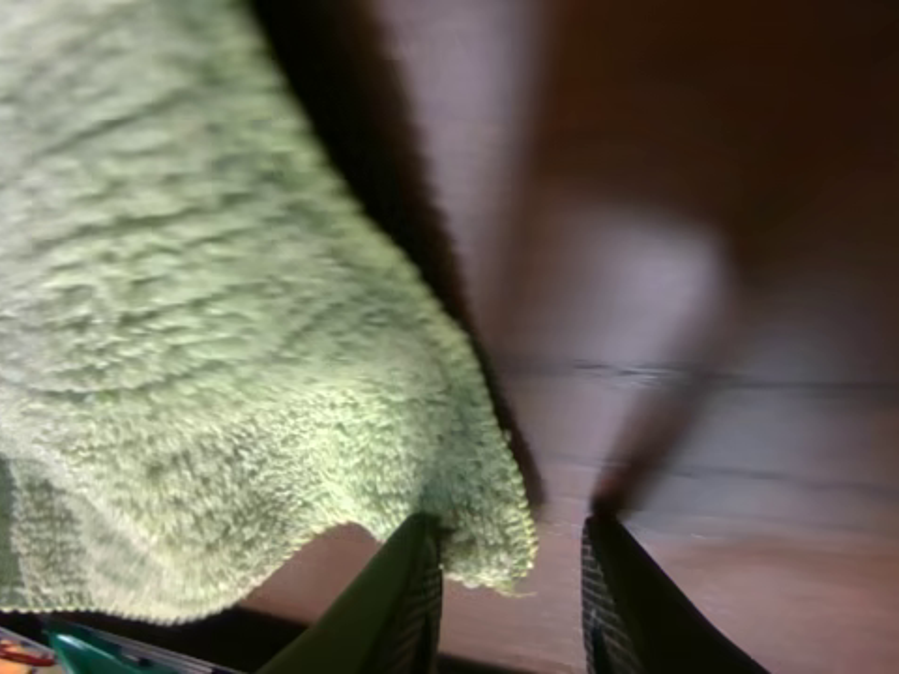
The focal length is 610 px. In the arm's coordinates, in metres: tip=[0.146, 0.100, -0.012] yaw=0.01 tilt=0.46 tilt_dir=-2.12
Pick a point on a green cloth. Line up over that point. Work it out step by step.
Green cloth: pixel (201, 394)
Spot straight below the gripper: (504, 557)
Offset right in the image: about -0.046 m
Offset up in the image: about 0.023 m
Image right, in the arm's axes = (cos(yaw), sin(yaw)) = (cos(0.01), sin(0.01)) = (1.000, 0.010)
Image up, in the arm's axes = (-sin(yaw), cos(yaw)) = (-0.010, 1.000)
Move = offset right * image right + offset up * image up = -0.046 * (1.000, 0.010) + 0.023 * (-0.010, 1.000) = (-0.046, 0.023) m
Target = tip + move = (0.146, 0.100) + (-0.046, 0.023) = (0.100, 0.123) m
Distance to move = sqrt((-0.046)^2 + 0.023^2) = 0.051 m
Lined up to begin with (within 0.02 m)? 0.051 >= 0.02, so no
